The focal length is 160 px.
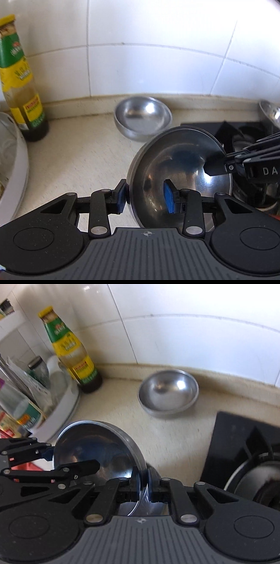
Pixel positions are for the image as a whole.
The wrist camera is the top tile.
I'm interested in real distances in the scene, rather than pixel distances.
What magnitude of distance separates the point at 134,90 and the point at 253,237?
369mm

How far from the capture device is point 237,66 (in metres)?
0.357

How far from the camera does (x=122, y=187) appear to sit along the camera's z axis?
0.122 metres

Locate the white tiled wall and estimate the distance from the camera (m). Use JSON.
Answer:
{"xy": [158, 64], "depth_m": 0.332}

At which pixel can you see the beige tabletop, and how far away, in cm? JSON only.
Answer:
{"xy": [78, 159], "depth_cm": 29.3}

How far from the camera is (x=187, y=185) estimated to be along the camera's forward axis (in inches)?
6.40

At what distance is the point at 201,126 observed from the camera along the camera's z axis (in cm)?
38.5

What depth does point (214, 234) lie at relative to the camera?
5.2cm

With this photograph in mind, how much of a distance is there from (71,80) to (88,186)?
22.5cm

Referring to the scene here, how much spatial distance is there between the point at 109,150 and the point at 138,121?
0.086 m

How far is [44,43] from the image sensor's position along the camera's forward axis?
233 mm

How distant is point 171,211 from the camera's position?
0.343ft

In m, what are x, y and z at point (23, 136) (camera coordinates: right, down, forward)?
(-0.251, -0.009, 0.282)

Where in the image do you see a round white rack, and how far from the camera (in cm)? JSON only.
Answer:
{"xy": [18, 163], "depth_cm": 21.4}

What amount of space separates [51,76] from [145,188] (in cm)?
30.6

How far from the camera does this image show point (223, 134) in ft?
1.051

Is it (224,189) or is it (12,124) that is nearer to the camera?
(224,189)

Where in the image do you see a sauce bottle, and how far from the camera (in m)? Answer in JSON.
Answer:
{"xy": [19, 86], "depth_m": 0.209}

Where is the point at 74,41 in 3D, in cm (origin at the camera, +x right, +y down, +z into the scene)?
(-12.9, -19.1, 25.1)

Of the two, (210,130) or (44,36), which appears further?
(210,130)

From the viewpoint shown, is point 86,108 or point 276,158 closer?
point 276,158
